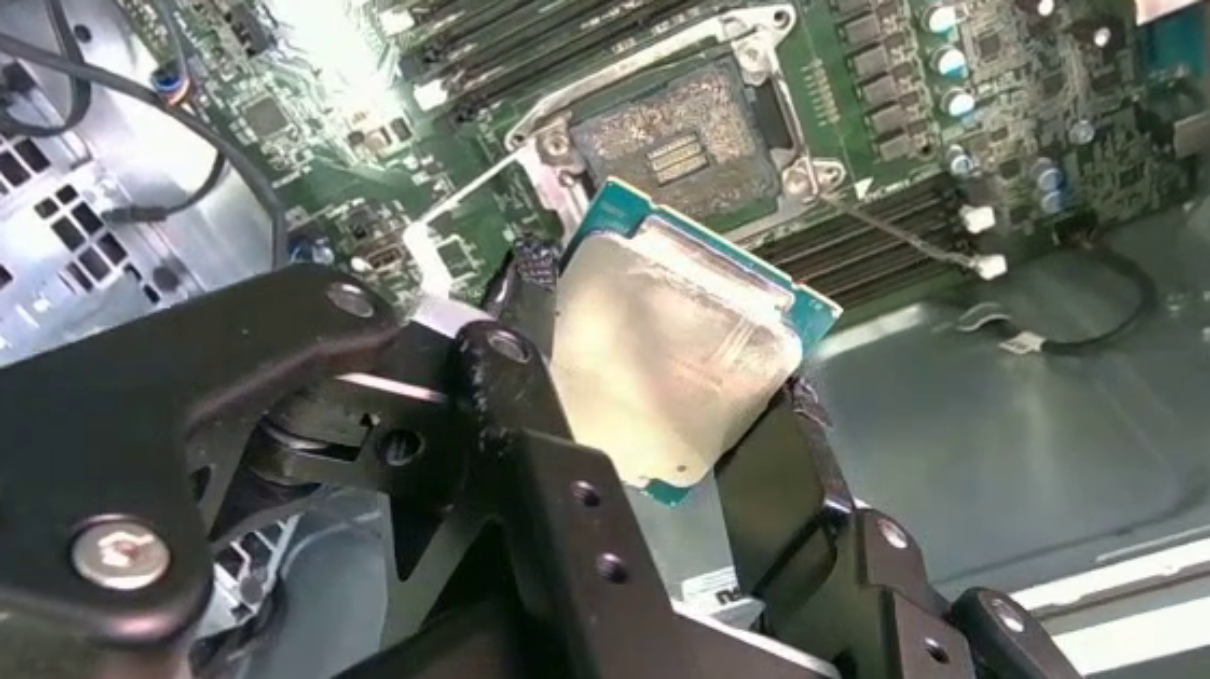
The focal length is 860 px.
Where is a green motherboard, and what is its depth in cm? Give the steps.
Pixel: (771, 61)
Edges: (197, 100), (1180, 100)
Apparent size = 1180 - 197 = 983 px
Actual size: about 32.2 cm
Distance = focal length * actual size / apparent size = 860 * 32.2 / 983 = 28.2 cm
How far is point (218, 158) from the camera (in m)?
0.301
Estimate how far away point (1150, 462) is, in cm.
23.3
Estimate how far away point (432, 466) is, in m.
0.108
